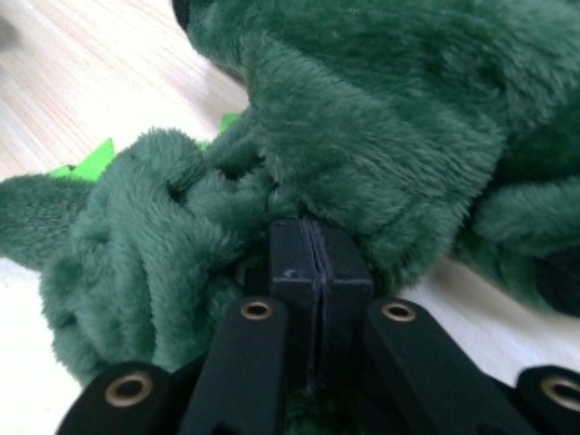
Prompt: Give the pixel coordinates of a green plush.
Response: (x=386, y=116)

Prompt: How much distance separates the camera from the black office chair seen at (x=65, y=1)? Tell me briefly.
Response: I can't find the black office chair in this picture.

